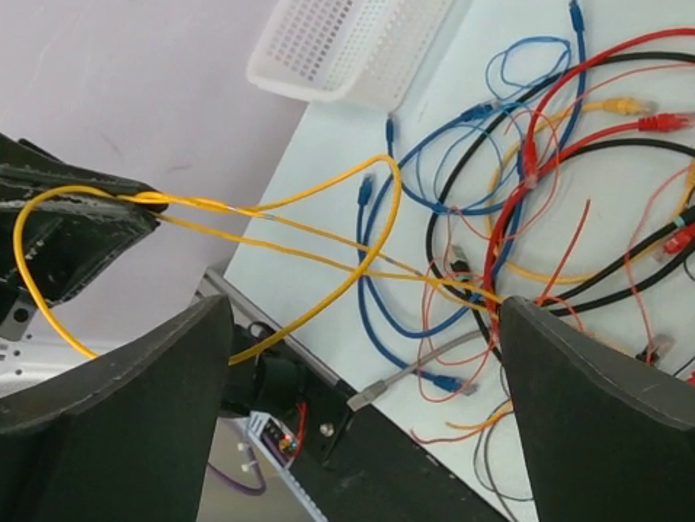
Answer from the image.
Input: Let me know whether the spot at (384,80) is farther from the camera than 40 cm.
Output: Yes
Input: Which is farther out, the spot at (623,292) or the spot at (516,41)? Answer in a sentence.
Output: That would be the spot at (516,41).
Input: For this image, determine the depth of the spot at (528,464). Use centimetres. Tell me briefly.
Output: Close to 12.6 cm.
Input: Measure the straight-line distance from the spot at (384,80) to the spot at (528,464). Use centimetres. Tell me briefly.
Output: 58.5 cm or so.
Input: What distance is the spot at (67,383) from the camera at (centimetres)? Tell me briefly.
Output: Approximately 9.1 cm.
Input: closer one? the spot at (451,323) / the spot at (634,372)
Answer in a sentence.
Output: That's the spot at (634,372).
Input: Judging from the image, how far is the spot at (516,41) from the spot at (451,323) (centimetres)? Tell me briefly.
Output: About 31.4 cm apart.
